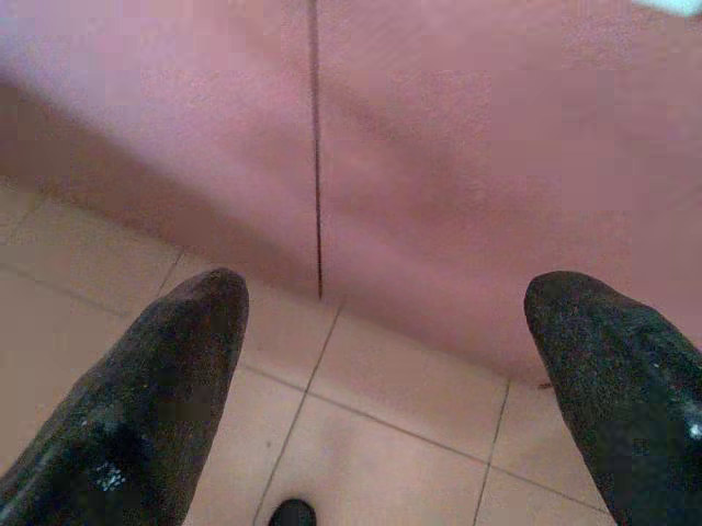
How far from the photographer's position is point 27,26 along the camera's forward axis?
301 mm

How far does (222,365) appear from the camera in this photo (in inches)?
3.31

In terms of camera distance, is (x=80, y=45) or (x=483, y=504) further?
(x=483, y=504)

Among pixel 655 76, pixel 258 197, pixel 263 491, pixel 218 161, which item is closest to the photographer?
pixel 655 76

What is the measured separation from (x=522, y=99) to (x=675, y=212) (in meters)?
0.103

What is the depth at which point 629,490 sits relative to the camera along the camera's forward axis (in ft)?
0.220

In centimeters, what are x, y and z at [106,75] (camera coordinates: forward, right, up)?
(31.8, -17.6, 13.1)

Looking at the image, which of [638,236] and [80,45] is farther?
[80,45]

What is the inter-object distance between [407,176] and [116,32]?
0.644 ft

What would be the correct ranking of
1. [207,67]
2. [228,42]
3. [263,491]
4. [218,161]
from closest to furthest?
[228,42]
[207,67]
[218,161]
[263,491]

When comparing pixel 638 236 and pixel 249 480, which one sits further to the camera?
pixel 249 480

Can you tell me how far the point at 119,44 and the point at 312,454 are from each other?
604 millimetres

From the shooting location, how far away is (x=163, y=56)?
0.268 m

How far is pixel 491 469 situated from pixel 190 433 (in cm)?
72.1

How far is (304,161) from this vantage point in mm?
320

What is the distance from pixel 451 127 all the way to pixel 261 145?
0.499 feet

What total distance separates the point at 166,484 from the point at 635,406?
0.070 metres

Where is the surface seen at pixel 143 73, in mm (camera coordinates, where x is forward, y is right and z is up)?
(296, -139, 123)

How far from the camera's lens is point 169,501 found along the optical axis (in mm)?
65

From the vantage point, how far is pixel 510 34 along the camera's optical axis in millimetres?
165

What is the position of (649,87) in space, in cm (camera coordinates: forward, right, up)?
(16.2, 11.0, 6.2)

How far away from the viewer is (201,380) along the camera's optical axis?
0.243 feet

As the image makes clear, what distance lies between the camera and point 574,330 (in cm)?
8.1
